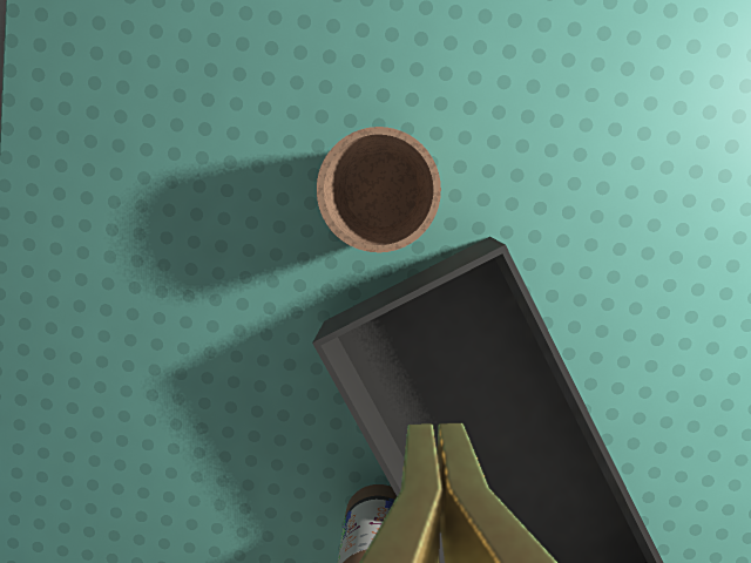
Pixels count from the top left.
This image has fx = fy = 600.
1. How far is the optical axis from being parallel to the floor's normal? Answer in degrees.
9
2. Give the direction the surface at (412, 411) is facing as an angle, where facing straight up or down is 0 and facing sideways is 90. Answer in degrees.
0
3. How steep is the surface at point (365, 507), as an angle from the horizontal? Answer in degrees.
90
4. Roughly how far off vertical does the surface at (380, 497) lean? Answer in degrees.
1
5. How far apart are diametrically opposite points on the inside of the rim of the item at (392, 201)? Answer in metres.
0.056
